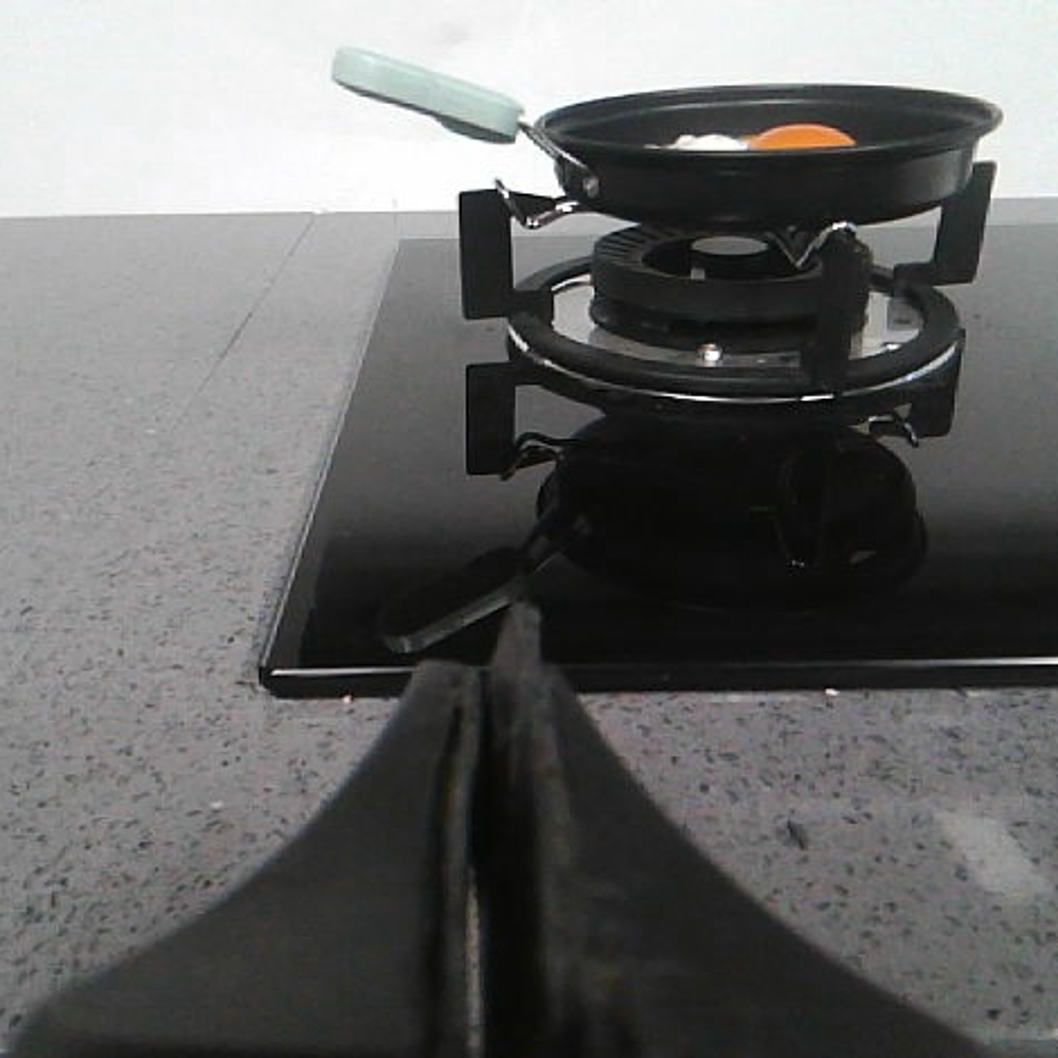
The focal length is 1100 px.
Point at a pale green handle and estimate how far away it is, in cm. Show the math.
Position in the image: (426, 93)
Edge pixels: (333, 59), (521, 129)
Size in the image = √((521 − 333)² + (129 − 59)²) = 201 px
Real size ≈ 6.4 cm
Distance = focal length × real size / size in the image = 1100 × 6.4 / 201 = 35.0 cm
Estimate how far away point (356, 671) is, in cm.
24.7
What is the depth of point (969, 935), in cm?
18.3
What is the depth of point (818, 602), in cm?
26.9
